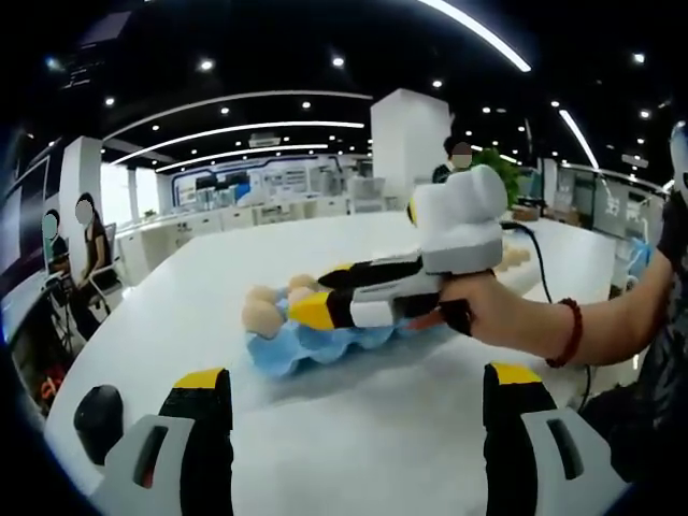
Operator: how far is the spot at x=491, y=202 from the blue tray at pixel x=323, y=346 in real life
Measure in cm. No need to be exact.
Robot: ~19 cm
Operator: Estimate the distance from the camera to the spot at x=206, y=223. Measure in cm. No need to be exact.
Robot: ~224 cm
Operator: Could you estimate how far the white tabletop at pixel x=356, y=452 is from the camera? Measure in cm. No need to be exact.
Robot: ~12 cm
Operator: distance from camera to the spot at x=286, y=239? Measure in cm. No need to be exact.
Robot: ~73 cm
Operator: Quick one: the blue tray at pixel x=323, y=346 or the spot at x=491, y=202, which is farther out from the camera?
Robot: the blue tray at pixel x=323, y=346
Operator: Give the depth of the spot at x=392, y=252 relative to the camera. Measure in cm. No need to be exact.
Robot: ~55 cm
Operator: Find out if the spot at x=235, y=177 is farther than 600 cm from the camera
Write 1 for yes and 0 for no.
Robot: 0
